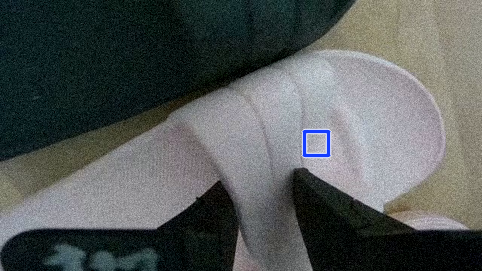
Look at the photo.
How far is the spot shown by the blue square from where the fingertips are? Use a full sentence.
From the fingertips, the distance to the spot shown by the blue square comes to 3.2 cm.
